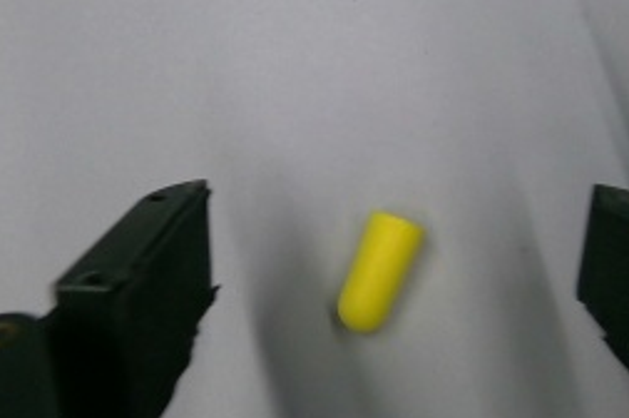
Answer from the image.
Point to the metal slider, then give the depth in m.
I can't spot any metal slider.

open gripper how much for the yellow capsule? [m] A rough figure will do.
0.01 metres

